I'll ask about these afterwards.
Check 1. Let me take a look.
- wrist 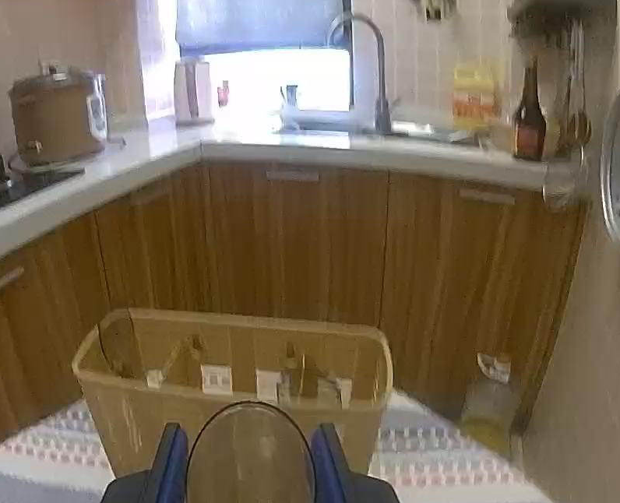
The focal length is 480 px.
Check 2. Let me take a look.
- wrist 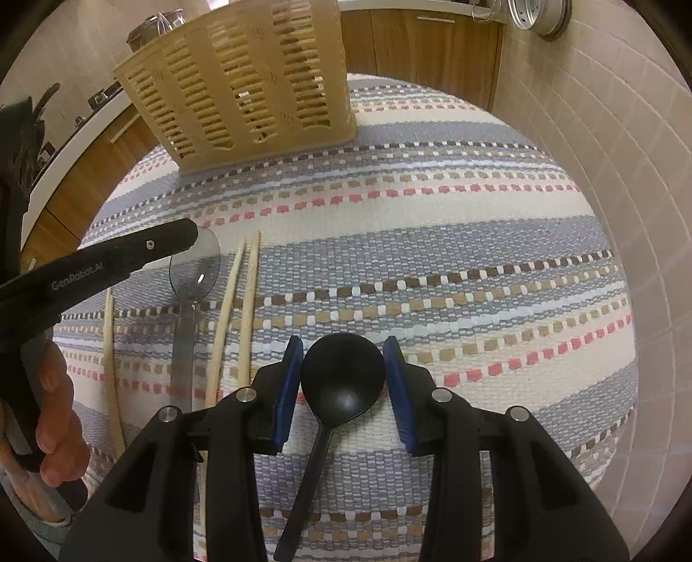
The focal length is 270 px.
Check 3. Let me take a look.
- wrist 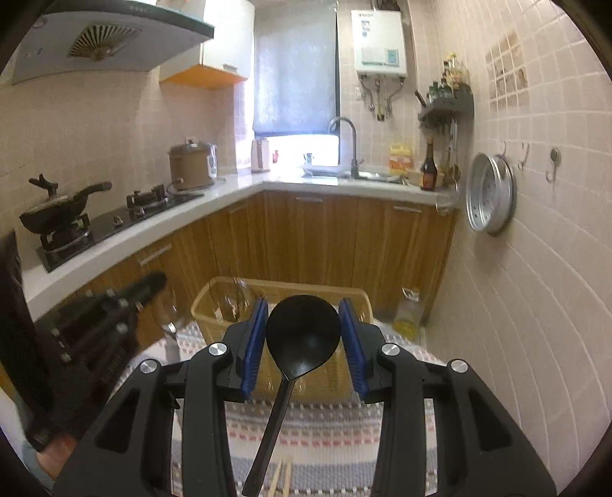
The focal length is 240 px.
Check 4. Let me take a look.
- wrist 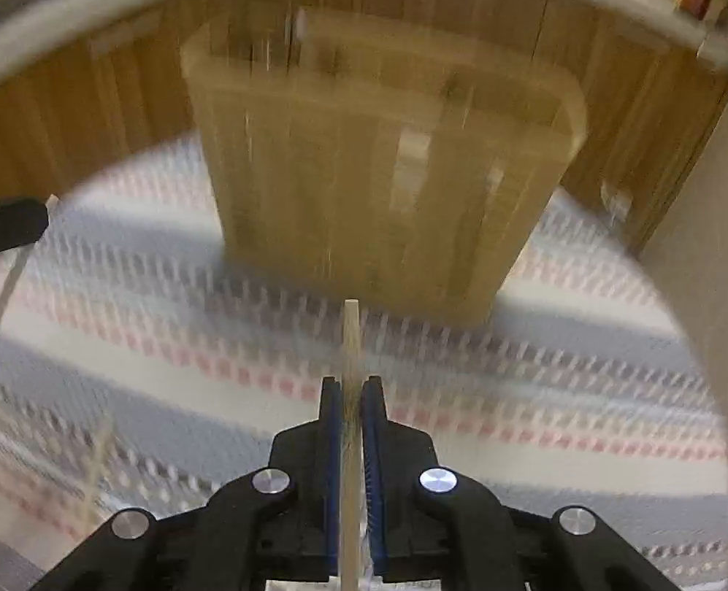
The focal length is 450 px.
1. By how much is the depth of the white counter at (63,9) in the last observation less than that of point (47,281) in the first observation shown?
15.1 in
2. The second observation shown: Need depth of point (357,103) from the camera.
9.5 in
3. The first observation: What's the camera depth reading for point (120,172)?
38.1 in
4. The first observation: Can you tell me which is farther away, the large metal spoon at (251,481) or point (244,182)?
Point (244,182)
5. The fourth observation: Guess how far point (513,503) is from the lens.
8.4 in
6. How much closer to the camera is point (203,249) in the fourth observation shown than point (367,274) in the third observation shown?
39.0 in
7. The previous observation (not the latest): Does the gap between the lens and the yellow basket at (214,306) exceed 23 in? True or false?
False
